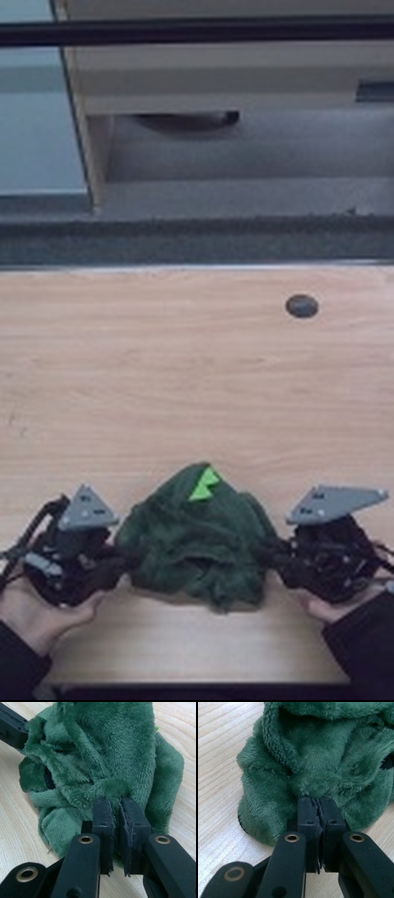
Is the spot at (184, 762) in front of the fleece at (105, 751), as seen from the camera? Yes or no?
No
Is the spot at (30, 808) in front of the spot at (111, 822), as seen from the camera? Yes or no?
No
Is the spot at (2, 774) in front of the spot at (60, 758), as seen from the camera? Yes or no?
No
Is the spot at (24, 735) in front of the spot at (101, 802), as seen from the camera? Yes or no?
No
What's the 3D distance the spot at (60, 758) to the fleece at (105, 751) (centimeters)?
About 4.1 cm
